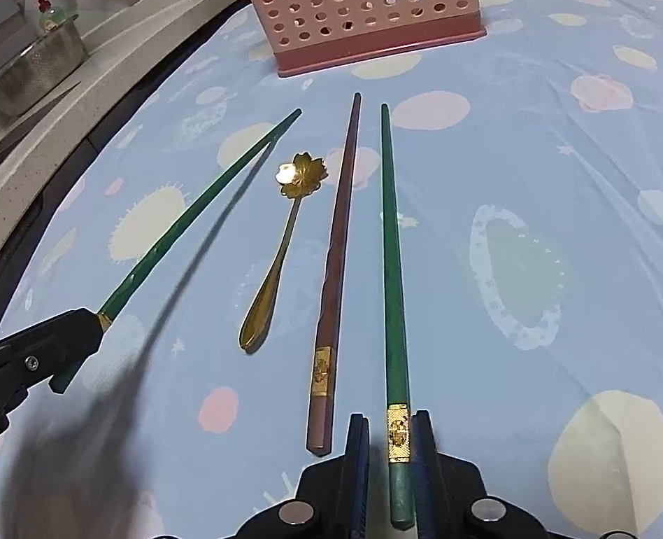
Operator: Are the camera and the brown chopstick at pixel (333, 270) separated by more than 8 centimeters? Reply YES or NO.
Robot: YES.
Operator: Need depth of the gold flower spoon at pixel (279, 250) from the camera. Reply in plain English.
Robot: It's about 21 centimeters away.
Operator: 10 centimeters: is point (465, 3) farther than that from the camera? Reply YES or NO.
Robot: YES.
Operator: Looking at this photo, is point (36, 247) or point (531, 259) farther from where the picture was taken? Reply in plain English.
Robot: Point (36, 247) is further.
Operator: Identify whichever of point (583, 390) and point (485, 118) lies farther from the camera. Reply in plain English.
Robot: I think point (485, 118).
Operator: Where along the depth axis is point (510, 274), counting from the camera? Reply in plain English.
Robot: I'd say 16 centimeters.
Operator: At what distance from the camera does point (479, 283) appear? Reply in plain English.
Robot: 16 centimeters from the camera.
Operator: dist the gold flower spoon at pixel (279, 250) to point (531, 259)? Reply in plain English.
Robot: I get 12 centimeters.
